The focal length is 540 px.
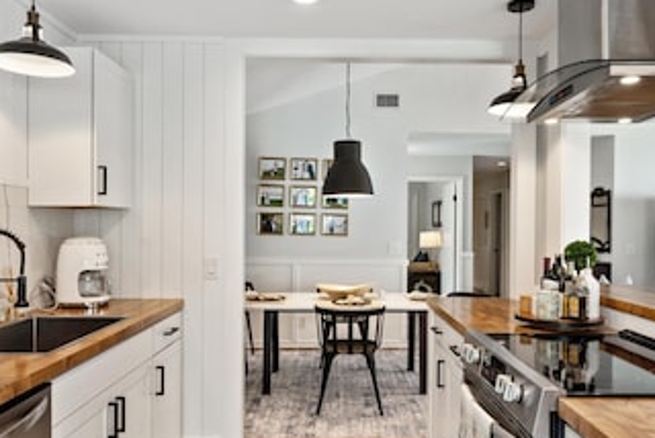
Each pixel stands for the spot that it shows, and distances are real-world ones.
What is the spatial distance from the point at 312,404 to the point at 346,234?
2.66m

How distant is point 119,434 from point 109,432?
4.0 inches

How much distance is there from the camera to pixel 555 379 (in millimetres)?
1484

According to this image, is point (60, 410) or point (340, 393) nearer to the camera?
point (60, 410)

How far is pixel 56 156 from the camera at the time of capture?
2.77 m

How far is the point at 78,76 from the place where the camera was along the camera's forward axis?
279 cm

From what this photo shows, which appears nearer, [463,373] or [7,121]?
[463,373]

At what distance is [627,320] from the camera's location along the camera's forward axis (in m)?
2.31

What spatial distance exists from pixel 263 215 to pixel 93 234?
339cm

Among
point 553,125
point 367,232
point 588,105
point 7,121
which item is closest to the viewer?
point 588,105

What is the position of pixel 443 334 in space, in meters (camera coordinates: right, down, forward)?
(0.61, 0.61, 2.81)

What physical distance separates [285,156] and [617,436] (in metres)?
5.73

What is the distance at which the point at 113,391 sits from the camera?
7.11 feet

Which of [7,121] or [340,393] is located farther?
[340,393]

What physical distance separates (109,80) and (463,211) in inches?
247

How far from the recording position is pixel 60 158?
277 centimetres

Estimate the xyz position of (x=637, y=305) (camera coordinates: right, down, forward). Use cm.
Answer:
(127, 36, 219)

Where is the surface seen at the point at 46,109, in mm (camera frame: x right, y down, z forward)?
(-1405, -544, 2764)

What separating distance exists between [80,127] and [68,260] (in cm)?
68

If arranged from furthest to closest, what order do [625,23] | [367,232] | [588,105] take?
1. [367,232]
2. [588,105]
3. [625,23]

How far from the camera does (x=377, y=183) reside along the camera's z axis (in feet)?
21.4

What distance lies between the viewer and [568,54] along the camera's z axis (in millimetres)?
1937

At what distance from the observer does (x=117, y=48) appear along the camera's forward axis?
323 cm
